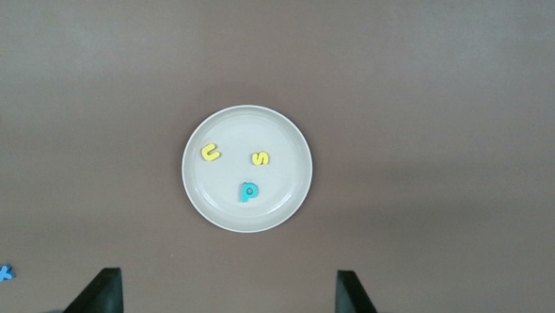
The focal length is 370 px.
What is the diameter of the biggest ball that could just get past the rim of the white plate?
19 cm
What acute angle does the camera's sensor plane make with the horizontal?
11°
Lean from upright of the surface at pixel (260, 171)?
89°
